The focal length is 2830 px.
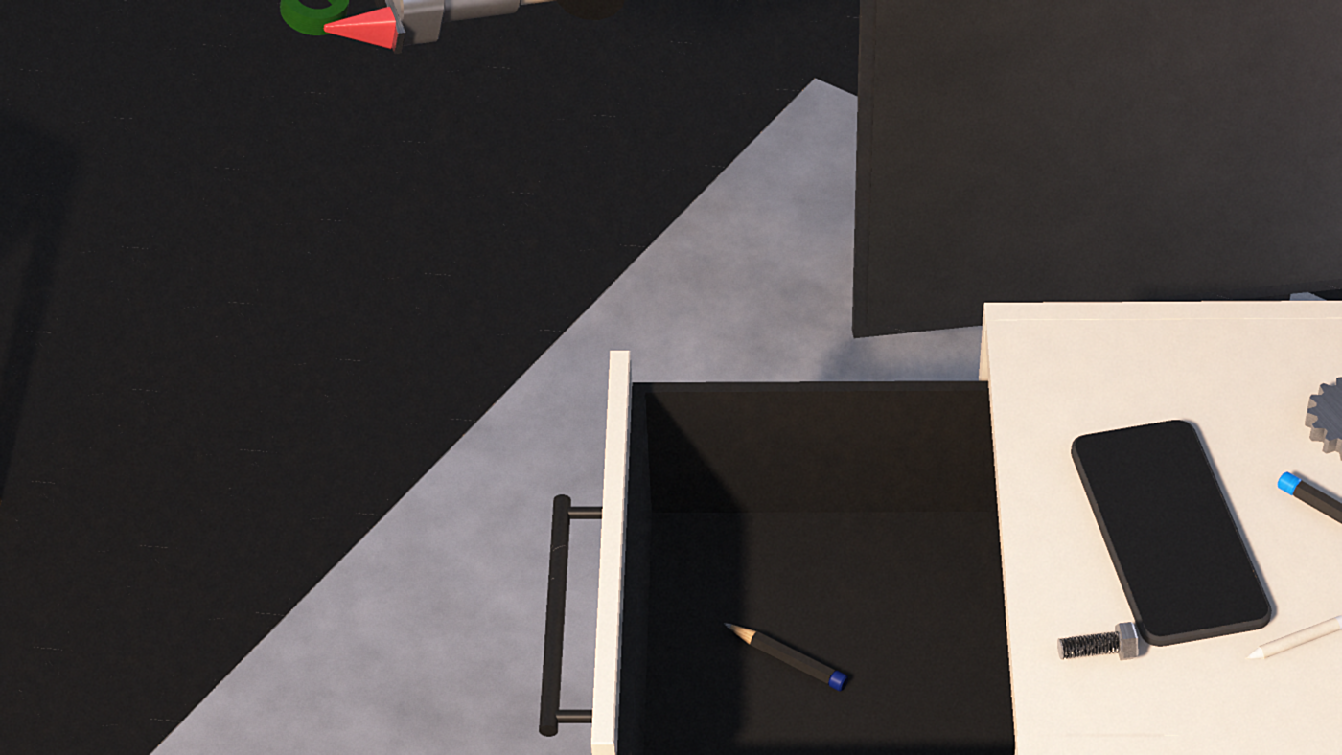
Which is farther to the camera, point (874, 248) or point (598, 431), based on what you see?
point (598, 431)

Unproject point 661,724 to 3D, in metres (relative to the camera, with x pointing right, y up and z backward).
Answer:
(-0.005, -0.205, -1.671)

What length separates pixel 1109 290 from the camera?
1.96 metres

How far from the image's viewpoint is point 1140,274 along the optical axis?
6.386ft

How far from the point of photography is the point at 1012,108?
1819 mm

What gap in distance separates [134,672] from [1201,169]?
1274 millimetres

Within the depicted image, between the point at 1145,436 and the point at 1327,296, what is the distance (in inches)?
58.05

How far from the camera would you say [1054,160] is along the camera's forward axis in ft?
6.09

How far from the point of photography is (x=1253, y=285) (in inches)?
77.47

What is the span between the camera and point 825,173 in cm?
224.4

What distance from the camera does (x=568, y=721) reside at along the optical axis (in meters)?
1.59

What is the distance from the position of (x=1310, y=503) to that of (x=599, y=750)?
16.39 inches

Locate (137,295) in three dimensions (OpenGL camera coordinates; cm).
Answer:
(-57.6, 8.9, -305.5)

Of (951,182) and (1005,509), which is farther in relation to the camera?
(951,182)

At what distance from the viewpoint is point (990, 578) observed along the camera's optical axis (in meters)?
1.74

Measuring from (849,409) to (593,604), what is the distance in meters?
0.33

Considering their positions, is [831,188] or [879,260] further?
[831,188]
